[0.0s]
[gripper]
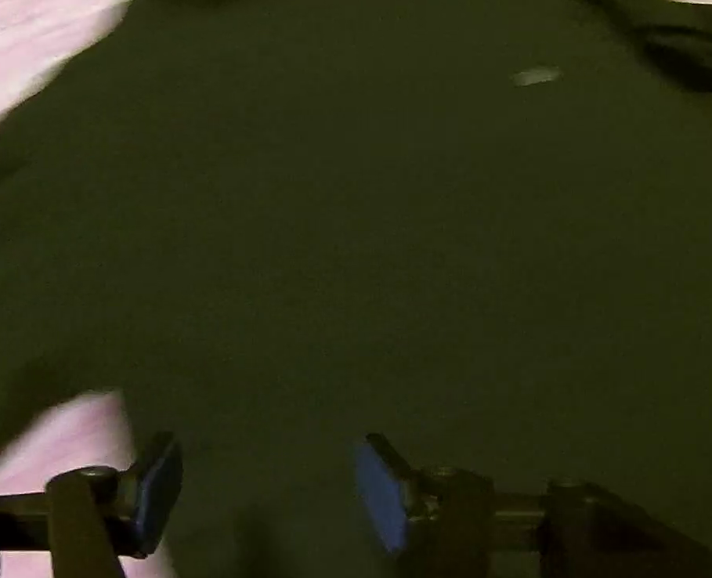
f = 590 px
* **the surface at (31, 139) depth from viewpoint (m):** 0.303
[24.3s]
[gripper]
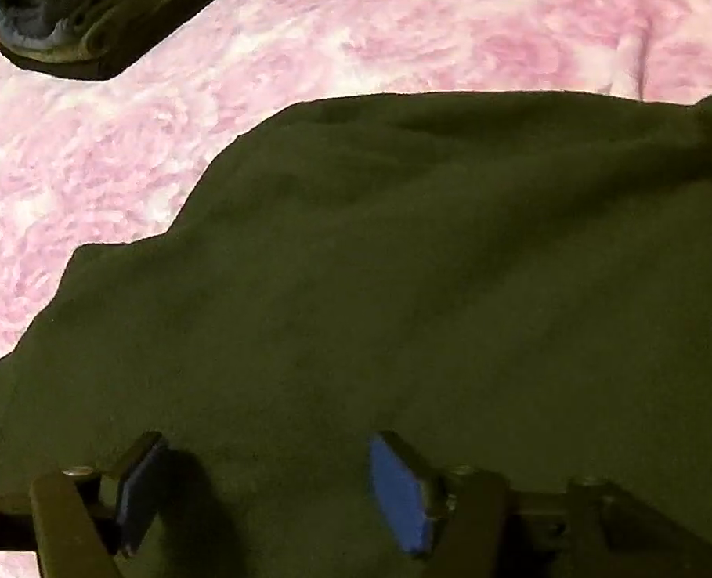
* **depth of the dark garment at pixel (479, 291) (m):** 0.172
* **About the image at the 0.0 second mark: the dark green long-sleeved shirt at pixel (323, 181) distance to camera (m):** 0.301
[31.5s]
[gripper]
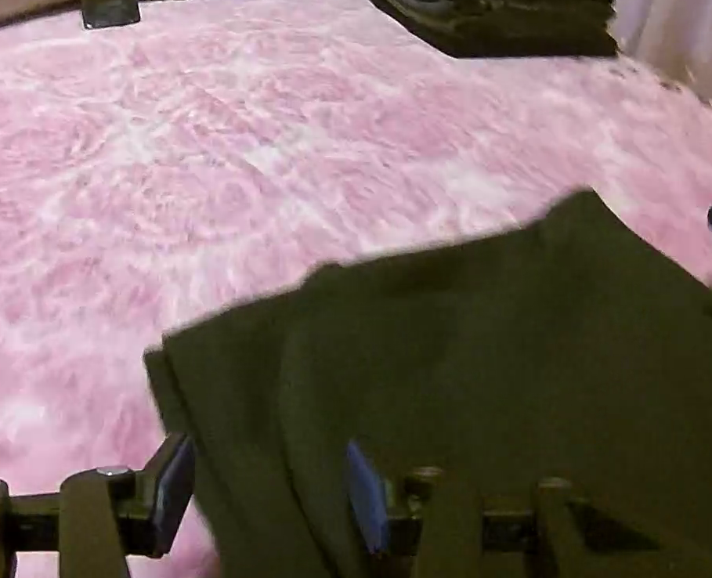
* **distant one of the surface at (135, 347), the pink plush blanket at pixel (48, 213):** pink plush blanket at pixel (48, 213)
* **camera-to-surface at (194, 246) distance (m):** 0.341
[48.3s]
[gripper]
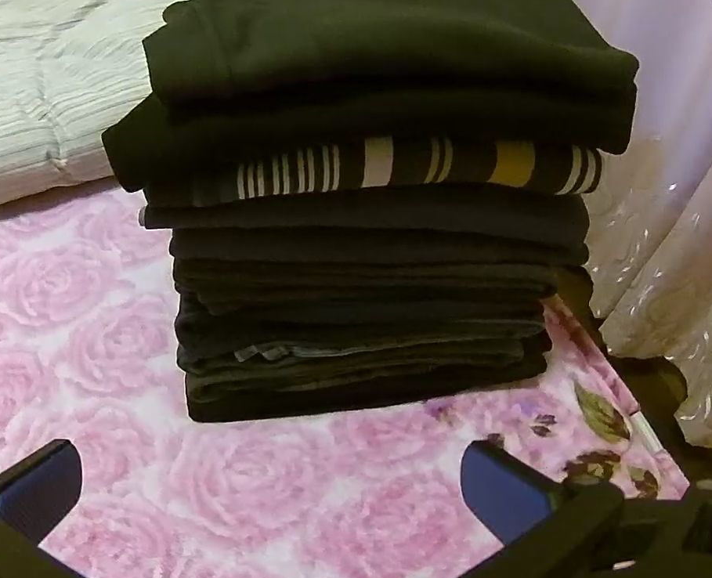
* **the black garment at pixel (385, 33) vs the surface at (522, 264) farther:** surface at (522, 264)
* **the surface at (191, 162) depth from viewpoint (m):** 0.365
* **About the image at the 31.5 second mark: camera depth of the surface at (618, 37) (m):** 1.370
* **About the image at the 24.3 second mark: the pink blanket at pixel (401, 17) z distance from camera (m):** 0.403
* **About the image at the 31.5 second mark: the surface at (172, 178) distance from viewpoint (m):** 0.399
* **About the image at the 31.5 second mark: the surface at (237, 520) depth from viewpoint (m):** 0.179
